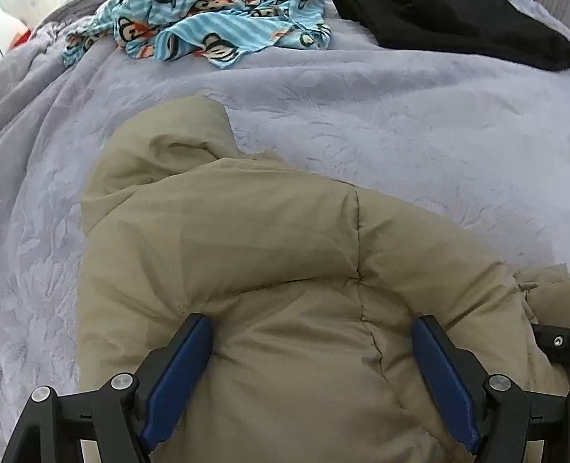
Relative to the surface at (328, 258), how far back does the bedspread at (436, 119) sit, in centimetres? about 14.7 centimetres
